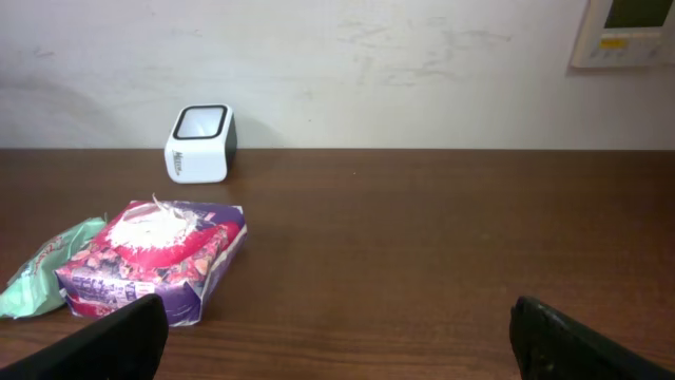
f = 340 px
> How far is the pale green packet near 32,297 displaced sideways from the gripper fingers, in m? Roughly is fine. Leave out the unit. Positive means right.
-0.25
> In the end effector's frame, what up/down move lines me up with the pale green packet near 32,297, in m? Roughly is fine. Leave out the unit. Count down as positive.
0.13
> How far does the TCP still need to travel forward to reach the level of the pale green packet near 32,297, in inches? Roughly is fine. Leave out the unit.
6
